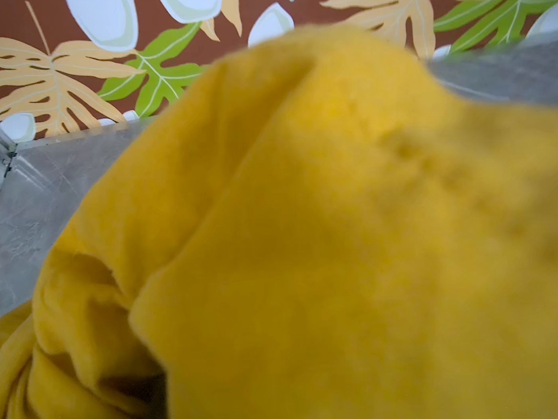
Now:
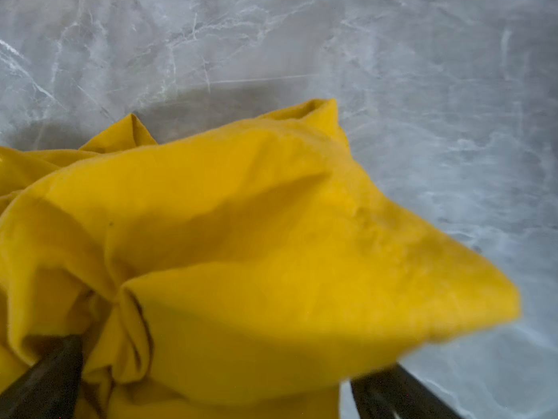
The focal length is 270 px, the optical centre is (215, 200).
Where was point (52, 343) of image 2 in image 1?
moved
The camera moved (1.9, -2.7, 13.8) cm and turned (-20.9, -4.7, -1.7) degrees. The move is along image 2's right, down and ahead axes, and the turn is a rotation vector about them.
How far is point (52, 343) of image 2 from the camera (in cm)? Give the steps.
Match in image 1: it moved, so can't triangulate
Depth ≈ 8.5 cm
